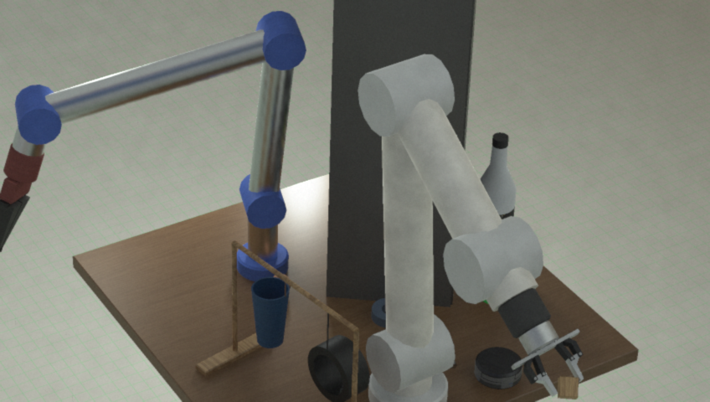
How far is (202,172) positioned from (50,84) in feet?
2.182

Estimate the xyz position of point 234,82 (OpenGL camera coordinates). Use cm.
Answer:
(-36.6, 36.1, -584.8)

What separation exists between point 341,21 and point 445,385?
66.6cm

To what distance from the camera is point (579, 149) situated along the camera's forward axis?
559.9 cm

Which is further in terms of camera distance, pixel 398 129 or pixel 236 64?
pixel 236 64

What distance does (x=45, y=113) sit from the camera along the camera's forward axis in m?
3.394

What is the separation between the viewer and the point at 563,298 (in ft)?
12.019

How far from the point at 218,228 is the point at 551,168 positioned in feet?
6.213

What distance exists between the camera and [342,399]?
3277 mm

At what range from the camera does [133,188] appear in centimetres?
537.2

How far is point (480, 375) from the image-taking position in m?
3.440

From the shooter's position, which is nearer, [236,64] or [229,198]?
[236,64]

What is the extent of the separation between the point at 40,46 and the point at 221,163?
869 millimetres

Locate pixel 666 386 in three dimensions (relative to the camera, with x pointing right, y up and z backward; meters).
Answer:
(0.769, -0.457, -4.737)

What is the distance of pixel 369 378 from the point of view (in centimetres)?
327.6

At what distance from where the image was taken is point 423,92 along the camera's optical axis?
10.032 feet

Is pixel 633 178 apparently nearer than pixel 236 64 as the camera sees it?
No

